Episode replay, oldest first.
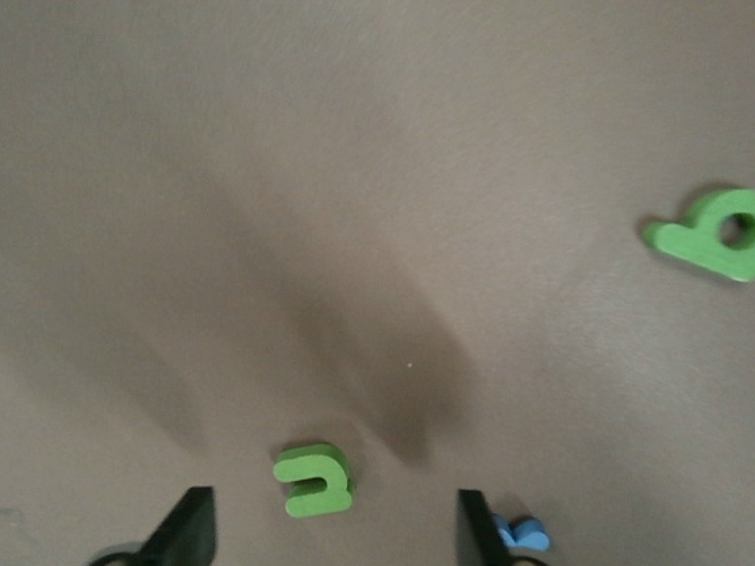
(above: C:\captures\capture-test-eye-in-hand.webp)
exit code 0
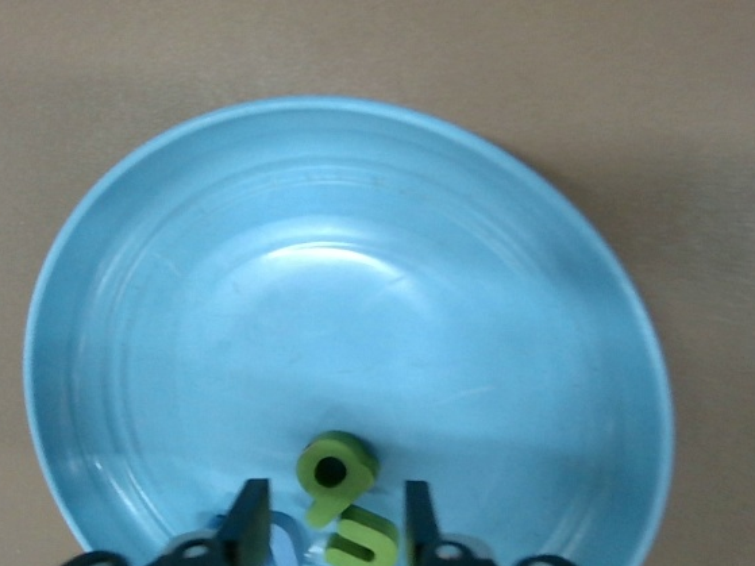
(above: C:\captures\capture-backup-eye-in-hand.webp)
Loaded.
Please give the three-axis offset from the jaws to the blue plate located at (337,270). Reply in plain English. Getting the fingertips onto the blue plate located at (337,270) requires moving 0.1cm right, 8.0cm up and 0.5cm forward.
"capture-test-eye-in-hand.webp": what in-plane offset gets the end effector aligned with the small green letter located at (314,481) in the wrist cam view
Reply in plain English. Aiming the tool tip at the small green letter located at (314,481) without moving forward requires 0.9cm left and 0.6cm up.
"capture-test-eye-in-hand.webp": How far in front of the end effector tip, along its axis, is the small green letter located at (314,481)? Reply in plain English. Projected onto the approach axis, the distance from the fingertips to the small green letter located at (314,481) comes to 2.2cm.
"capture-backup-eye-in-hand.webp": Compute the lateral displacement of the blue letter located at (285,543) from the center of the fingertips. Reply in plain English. The horizontal offset in the image from the tool tip to the blue letter located at (285,543) is 1.9cm left.
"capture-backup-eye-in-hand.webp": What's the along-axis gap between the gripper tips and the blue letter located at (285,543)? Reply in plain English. The fingertips would draw even with the blue letter located at (285,543) after a forward move of 2.2cm.
